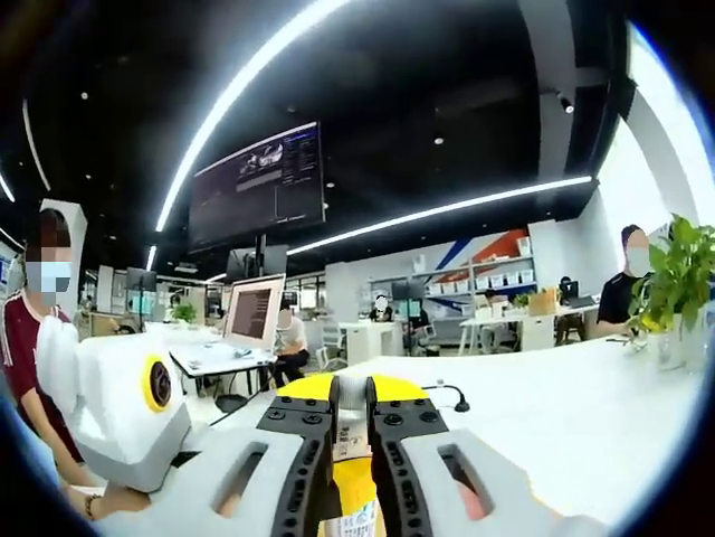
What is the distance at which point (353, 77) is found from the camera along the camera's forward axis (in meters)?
1.623

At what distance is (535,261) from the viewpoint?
3752 mm

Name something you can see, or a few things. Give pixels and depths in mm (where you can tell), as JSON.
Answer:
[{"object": "potted plant", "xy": [676, 285]}, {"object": "hanging screen", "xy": [257, 180], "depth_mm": 698}, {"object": "white table", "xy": [581, 420]}]

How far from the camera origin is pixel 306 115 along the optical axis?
2.039 metres

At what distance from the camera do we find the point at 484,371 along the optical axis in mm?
670

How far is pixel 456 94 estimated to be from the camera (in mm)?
1709

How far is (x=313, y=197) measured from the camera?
0.643 m

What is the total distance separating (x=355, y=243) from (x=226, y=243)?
4601 mm

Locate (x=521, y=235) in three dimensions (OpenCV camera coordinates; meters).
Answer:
(3.551, -0.694, 4.092)

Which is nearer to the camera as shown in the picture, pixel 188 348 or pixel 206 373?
pixel 206 373

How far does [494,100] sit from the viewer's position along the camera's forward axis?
5.467 feet

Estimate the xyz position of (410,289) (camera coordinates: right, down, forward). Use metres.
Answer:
(0.989, 0.372, 4.084)

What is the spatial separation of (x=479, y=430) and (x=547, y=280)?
4.801m

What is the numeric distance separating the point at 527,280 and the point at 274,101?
16.516ft

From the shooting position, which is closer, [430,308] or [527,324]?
[527,324]

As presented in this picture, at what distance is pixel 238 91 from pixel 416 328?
14.440 ft

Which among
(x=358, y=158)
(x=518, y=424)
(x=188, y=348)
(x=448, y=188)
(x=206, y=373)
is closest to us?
(x=518, y=424)

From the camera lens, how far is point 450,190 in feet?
11.196
